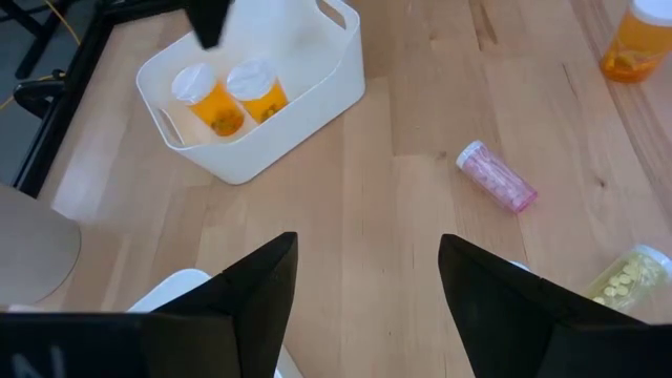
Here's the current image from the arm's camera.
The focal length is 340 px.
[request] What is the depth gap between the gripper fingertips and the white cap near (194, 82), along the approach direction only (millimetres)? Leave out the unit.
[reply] 241
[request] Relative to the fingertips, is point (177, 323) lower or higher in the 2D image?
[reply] lower
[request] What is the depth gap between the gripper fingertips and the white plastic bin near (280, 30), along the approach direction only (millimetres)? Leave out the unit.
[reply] 346
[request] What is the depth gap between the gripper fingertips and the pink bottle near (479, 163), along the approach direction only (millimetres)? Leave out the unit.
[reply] 167
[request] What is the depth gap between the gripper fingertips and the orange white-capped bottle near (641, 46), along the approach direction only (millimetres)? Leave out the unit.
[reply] 190
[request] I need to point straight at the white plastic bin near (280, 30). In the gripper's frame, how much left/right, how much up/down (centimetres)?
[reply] left: 8.1 / up: 9.9
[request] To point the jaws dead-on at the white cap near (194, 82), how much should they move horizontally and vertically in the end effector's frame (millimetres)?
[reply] left: 149 / up: 44
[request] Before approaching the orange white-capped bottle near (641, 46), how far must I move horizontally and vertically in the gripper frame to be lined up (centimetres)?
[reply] right: 22.4 / up: 7.3
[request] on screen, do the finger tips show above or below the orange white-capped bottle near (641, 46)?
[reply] below
